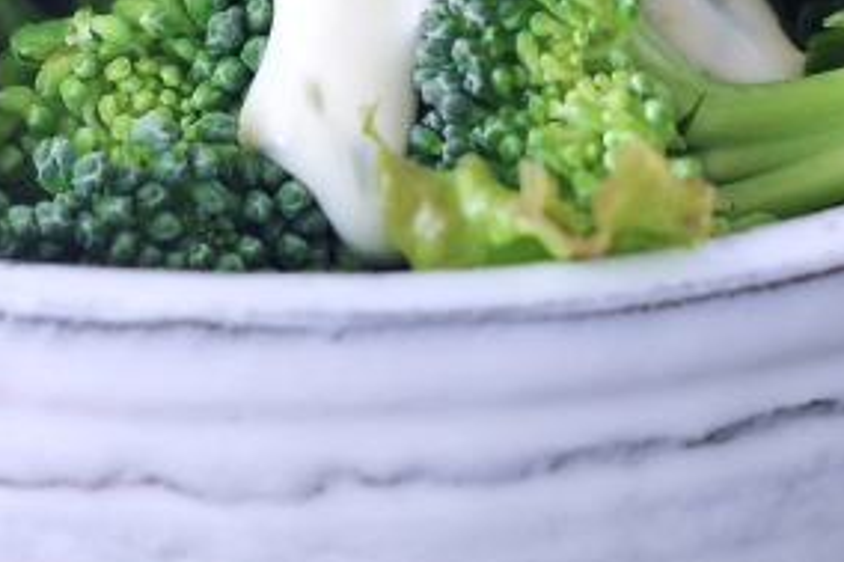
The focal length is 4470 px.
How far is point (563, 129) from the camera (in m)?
0.326
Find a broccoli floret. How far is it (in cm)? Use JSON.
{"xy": [622, 102], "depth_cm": 32.5}
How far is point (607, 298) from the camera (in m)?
0.312
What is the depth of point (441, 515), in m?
0.318
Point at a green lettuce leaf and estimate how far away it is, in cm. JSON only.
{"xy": [536, 212], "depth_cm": 31.8}
